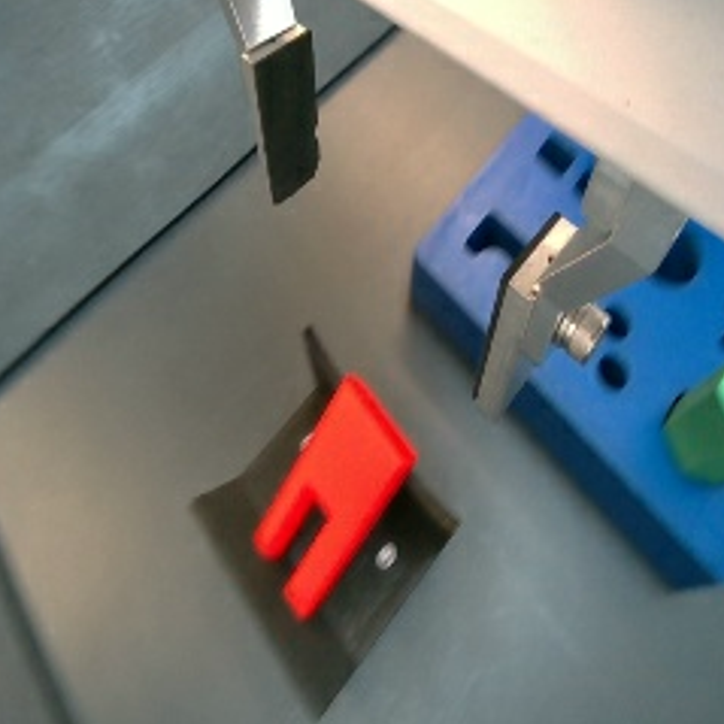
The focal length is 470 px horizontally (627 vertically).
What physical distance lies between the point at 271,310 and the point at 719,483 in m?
0.301

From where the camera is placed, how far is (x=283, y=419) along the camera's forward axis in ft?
1.113

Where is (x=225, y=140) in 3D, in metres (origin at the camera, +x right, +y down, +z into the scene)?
(-0.114, -0.140, 0.395)

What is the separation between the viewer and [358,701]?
0.285 m

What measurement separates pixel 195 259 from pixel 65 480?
0.155 meters

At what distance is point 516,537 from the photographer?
31.0cm

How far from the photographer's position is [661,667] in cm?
28.5

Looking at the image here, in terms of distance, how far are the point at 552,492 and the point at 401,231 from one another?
18.6 centimetres

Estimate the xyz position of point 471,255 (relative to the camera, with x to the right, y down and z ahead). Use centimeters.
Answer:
(7.9, -5.8, 34.2)

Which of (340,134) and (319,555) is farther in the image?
(340,134)

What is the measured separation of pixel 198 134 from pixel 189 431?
7.24 inches

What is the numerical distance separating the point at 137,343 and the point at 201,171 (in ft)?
0.390

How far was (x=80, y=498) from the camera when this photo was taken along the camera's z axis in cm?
32.7

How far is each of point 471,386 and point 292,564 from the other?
6.09 inches

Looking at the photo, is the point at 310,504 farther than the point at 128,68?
No

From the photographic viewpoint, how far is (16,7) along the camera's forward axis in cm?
32.5

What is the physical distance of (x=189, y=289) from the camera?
14.70 inches

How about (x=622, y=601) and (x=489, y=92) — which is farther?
(x=489, y=92)

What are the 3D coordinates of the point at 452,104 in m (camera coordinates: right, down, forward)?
(0.082, -0.173, 0.422)

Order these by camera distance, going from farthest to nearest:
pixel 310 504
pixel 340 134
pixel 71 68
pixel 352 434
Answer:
pixel 340 134 > pixel 71 68 > pixel 310 504 > pixel 352 434

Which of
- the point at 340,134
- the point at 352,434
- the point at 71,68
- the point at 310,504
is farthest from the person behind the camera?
the point at 340,134

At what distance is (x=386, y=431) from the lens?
0.253m

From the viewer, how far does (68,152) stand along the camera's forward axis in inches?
13.74
